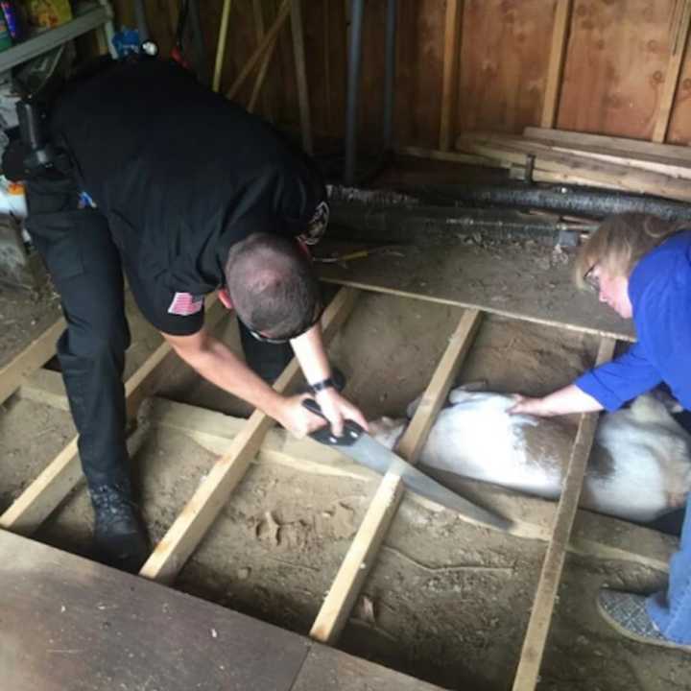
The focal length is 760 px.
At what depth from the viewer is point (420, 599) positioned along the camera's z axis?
6.38ft

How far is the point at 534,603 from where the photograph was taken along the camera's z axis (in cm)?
178

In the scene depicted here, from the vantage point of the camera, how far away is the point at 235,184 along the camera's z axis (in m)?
1.68

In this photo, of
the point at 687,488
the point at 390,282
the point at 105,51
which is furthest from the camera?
the point at 105,51

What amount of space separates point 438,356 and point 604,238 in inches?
42.7

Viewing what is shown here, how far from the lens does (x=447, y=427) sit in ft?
7.33

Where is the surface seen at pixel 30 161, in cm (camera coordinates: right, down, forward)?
(-80, -47, 193)

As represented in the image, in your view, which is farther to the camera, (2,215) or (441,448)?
(2,215)

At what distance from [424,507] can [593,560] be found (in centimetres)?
47

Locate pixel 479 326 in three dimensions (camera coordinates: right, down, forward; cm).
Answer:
(48, -7, 273)

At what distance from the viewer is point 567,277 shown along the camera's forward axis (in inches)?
109

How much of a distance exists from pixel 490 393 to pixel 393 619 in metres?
0.78

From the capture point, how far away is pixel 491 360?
264 cm

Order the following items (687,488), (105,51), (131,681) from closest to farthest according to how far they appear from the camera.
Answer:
(131,681), (687,488), (105,51)

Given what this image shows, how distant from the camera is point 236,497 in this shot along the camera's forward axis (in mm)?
2232

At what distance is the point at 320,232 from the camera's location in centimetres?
193

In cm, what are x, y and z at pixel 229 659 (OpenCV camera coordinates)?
(-25, 68, 165)

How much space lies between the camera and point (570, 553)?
2039mm

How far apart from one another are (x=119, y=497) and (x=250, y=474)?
39cm

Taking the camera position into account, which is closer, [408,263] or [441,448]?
[441,448]

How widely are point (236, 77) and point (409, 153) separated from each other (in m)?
1.00

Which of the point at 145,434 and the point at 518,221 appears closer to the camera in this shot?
the point at 145,434

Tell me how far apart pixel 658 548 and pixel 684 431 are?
16.8 inches
